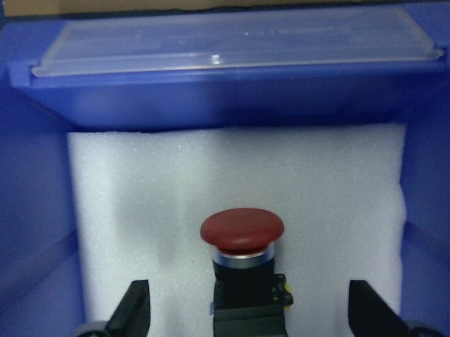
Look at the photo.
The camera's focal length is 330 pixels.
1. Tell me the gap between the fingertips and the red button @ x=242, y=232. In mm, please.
37 millimeters
